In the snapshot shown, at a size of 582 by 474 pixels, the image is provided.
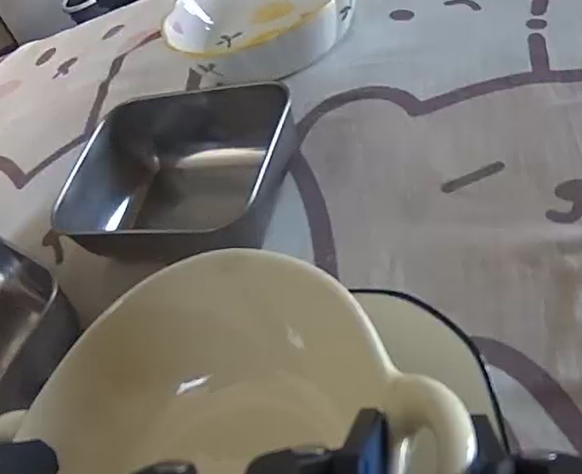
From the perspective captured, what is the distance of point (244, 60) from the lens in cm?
40.3

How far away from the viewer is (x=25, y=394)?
0.315m

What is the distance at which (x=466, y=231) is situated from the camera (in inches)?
11.93

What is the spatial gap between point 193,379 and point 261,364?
0.030 metres

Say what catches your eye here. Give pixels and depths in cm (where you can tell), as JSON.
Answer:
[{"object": "bowl", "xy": [222, 375], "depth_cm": 20.4}, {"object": "plate", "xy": [426, 333]}]

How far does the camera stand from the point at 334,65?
41.9 cm

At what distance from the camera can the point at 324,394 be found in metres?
0.176

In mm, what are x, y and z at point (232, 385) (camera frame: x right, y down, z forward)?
(-20, 47, 202)

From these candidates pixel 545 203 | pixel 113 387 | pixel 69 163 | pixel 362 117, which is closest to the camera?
pixel 113 387

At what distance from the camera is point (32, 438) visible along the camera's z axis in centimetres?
20.8

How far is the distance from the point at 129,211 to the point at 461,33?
0.247m

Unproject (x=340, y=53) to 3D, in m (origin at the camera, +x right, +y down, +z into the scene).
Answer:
(0.031, -0.128, 0.428)

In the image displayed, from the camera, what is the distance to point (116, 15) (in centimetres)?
59.3

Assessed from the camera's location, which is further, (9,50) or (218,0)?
(9,50)

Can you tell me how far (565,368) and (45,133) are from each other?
1.449 ft

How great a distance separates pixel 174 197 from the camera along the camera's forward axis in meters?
0.394

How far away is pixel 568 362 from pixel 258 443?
0.140m

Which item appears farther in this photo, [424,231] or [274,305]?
[424,231]
